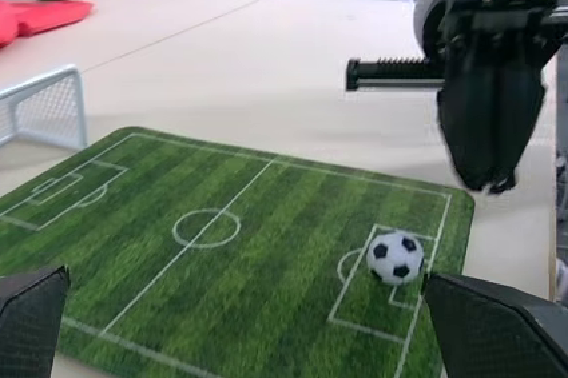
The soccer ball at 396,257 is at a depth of 8.1 in.
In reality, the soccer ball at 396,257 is 0.8 in wide.
